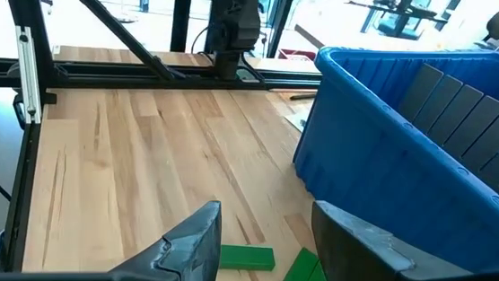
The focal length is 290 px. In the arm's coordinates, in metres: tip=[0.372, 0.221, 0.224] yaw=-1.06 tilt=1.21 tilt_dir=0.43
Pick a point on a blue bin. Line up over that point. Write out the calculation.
Blue bin: at (372, 167)
Spot straight below the gripper: below the picture
Gap right in the picture ≈ 0.158 m
Gap up in the picture ≈ 0.165 m
Picture right, in the arm's axes = (cos(yaw), sin(yaw)) = (cos(-1.06), sin(-1.06)) = (0.489, -0.872)
Picture up, in the arm's axes = (-sin(yaw), cos(yaw)) = (0.872, 0.489)
Move = gap right · picture right + gap up · picture up = 0.158 · (0.489, -0.872) + 0.165 · (0.872, 0.489) = (0.221, -0.057) m
New position = tip + move = (0.372, 0.221) + (0.221, -0.057) = (0.593, 0.164) m
Distance to move = √(0.221² + (-0.057)²) = 0.228 m
Lined up to begin with (within 0.02 m)? 0.228 ≥ 0.02, so no
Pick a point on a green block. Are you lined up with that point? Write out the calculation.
Green block: at (240, 257)
Spot straight below the gripper: below the picture
Gap right in the picture ≈ 0.036 m
Gap up in the picture ≈ 0.116 m
Picture right, in the arm's axes = (cos(yaw), sin(yaw)) = (cos(-1.06), sin(-1.06)) = (0.489, -0.872)
Picture up, in the arm's axes = (-sin(yaw), cos(yaw)) = (0.872, 0.489)
Move = gap right · picture right + gap up · picture up = 0.036 · (0.489, -0.872) + 0.116 · (0.872, 0.489) = (0.119, 0.025) m
New position = tip + move = (0.372, 0.221) + (0.119, 0.025) = (0.491, 0.246) m
Distance to move = √(0.119² + 0.025²) = 0.122 m
Lined up (within 0.02 m)? 0.122 ≥ 0.02, so no
